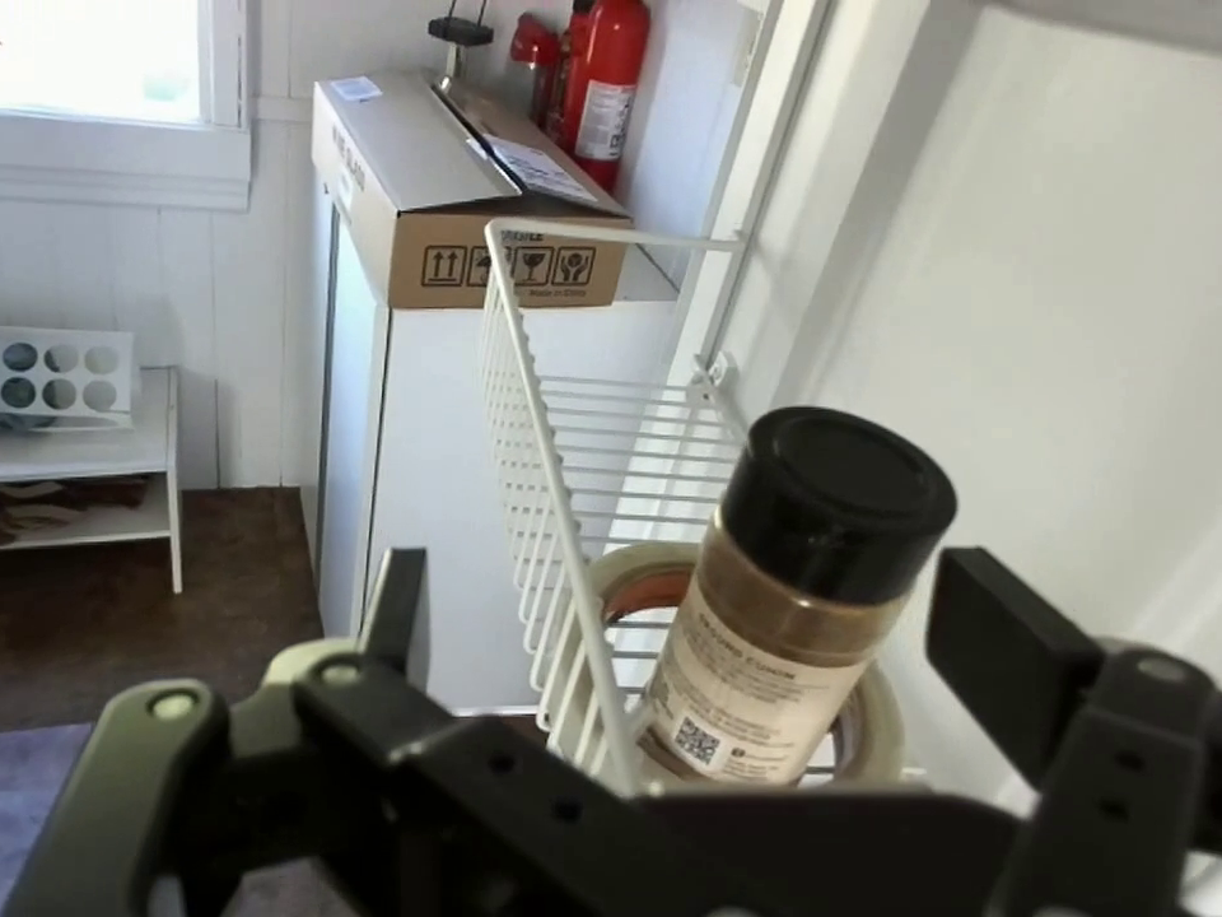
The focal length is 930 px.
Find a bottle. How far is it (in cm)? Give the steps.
Location: (782, 611)
Endpoints: (695, 562), (879, 642)
Apparent span = sqrt((879 - 695)**2 + (642 - 562)**2) = 201 px
True span ~ 4.3 cm
Depth = focal length * true span / apparent span = 930 * 4.3 / 201 = 19.9 cm
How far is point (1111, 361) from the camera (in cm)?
23.1
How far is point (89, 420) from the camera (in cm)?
146.3
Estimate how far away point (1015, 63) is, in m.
0.266
